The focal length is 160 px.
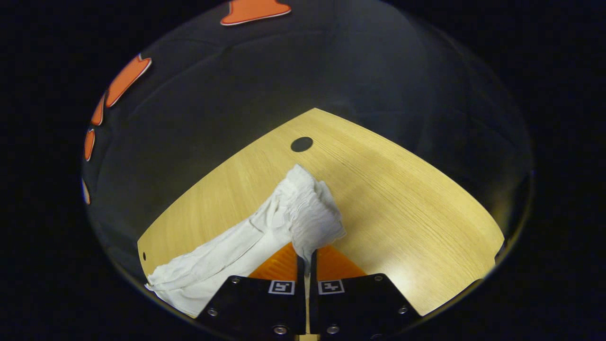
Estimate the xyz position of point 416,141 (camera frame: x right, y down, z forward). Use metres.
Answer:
(0.452, -0.150, 0.474)

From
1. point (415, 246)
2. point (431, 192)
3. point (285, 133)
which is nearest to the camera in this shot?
point (415, 246)

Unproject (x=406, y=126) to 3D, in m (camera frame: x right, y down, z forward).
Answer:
(0.390, -0.205, 0.454)

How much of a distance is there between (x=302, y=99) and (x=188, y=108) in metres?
0.304

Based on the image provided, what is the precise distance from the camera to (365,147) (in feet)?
1.060

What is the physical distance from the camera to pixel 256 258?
18.7 cm

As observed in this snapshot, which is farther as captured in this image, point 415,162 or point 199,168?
point 199,168

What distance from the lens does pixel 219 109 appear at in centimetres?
28.0

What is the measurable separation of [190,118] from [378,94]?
557mm

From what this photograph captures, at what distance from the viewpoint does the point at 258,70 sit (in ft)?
0.822

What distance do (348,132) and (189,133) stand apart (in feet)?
1.317

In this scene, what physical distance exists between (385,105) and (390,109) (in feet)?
0.076

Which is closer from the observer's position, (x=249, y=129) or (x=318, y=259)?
(x=318, y=259)

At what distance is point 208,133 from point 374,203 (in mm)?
399

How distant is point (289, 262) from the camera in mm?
97

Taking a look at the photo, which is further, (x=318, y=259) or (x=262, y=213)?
(x=262, y=213)

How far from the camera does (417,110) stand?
1.203 ft

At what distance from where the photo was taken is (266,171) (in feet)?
1.138

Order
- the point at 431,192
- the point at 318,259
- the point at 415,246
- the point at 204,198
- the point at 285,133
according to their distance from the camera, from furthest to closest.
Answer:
the point at 285,133 → the point at 204,198 → the point at 431,192 → the point at 415,246 → the point at 318,259

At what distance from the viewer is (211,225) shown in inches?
10.81

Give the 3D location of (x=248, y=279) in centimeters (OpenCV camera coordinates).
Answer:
(-3.3, 7.0, 6.5)

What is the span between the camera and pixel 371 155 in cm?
30.3

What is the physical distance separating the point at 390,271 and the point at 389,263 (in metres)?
0.015
